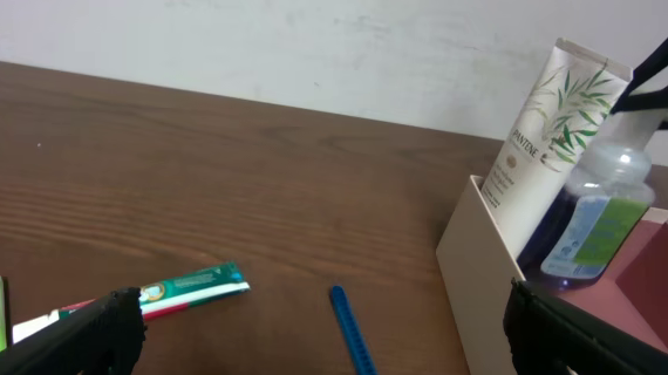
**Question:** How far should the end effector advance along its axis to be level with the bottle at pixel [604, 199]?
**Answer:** Roughly 16.4 cm

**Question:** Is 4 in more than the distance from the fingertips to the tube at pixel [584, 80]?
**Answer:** Nope

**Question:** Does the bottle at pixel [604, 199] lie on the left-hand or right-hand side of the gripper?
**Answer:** Right

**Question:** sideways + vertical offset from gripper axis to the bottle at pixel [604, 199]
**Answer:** Right 20.6 cm and down 6.6 cm

